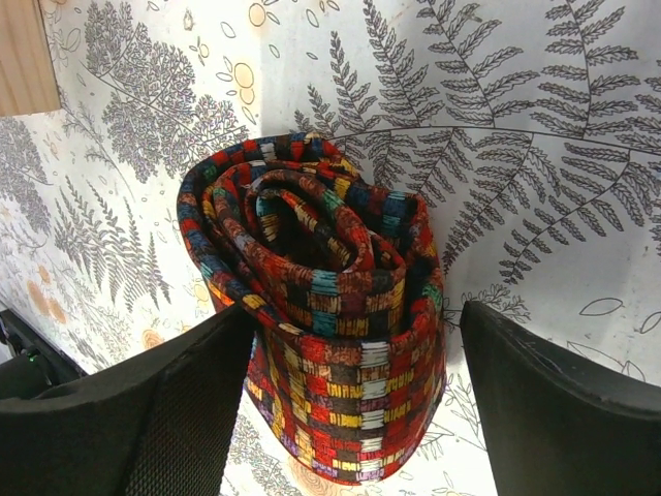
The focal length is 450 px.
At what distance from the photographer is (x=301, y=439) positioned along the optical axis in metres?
0.140

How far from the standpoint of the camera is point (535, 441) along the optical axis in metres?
0.086

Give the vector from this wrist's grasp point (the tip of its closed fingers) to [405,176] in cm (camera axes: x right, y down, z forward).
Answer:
(1.6, -4.5, 0.5)

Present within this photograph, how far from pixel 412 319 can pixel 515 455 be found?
0.043 meters

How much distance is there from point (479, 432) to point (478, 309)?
7.2 centimetres

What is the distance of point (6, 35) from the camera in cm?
25.4

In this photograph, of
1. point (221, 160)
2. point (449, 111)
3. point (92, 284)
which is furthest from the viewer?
point (92, 284)

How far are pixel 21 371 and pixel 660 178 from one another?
56.9 centimetres

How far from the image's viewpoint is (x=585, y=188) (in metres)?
0.120

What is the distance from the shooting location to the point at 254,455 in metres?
0.301

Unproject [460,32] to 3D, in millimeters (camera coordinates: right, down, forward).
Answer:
(37, -62, 126)

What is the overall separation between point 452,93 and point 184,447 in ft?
0.387

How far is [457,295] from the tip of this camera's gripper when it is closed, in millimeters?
37

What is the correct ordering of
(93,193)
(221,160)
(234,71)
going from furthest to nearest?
(93,193), (234,71), (221,160)

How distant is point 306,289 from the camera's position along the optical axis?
0.118 meters

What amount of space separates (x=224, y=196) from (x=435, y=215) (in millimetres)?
70

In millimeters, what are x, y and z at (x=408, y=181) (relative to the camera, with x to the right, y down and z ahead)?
(27, -23, 154)

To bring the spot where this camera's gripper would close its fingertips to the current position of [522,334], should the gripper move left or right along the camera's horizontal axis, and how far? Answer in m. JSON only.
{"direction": "right", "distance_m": 0.037}

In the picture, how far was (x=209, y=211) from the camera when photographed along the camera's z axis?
14.7cm

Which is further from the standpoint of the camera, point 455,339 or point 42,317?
point 42,317

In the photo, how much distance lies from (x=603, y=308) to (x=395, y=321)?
0.209ft

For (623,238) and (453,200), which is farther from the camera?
(453,200)

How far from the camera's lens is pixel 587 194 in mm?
120

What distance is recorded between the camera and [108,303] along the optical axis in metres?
0.357

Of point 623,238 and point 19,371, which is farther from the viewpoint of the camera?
point 19,371

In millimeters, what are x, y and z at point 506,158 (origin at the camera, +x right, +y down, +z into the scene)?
(53, -27, 130)

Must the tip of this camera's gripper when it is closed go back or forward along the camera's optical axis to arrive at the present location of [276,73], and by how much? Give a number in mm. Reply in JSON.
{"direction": "forward", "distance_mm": 25}
